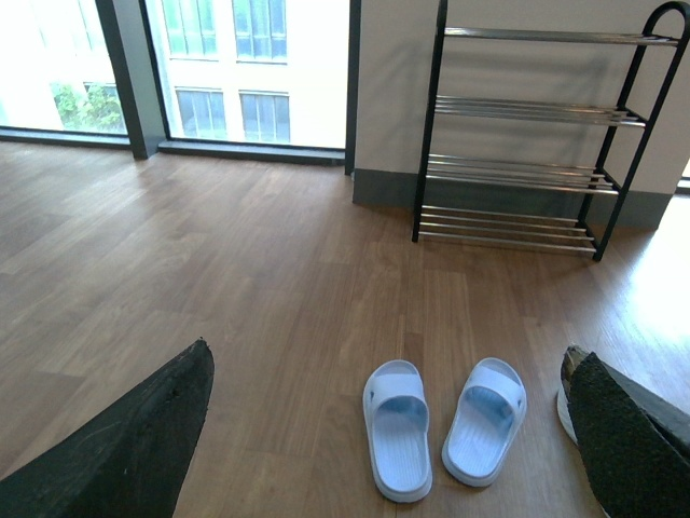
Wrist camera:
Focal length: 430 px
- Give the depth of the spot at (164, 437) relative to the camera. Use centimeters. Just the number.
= 7.9
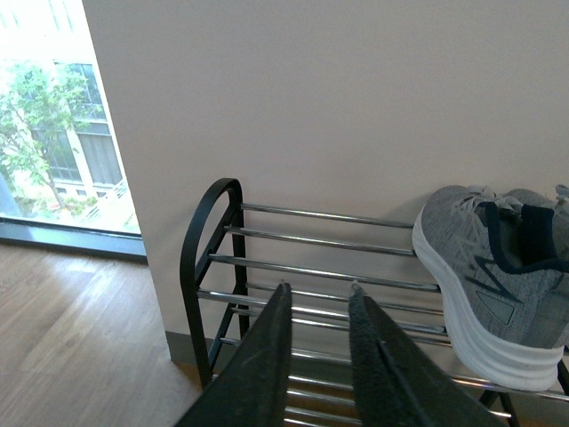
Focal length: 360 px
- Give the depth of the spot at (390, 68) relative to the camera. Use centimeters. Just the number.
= 40.1
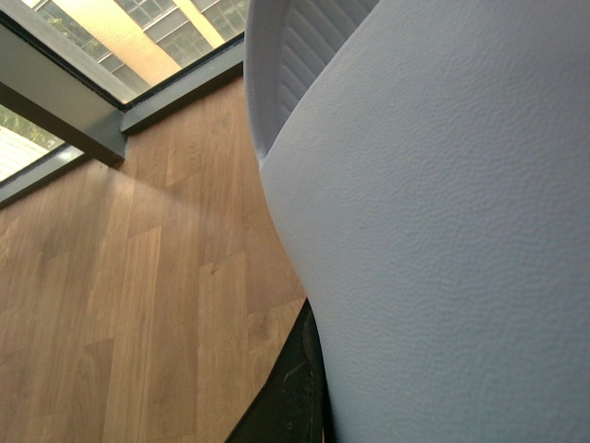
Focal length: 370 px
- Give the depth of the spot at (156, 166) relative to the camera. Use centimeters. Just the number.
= 103.5
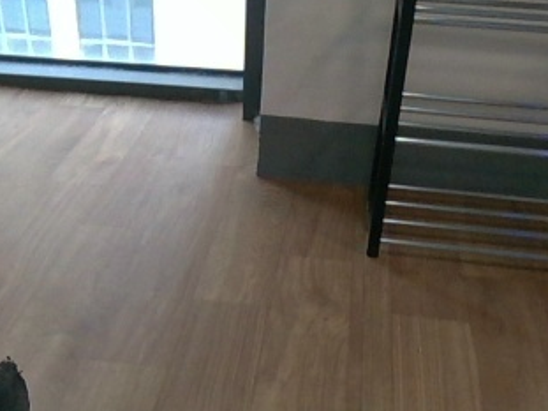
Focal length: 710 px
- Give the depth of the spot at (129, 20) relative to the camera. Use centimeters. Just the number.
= 178.7
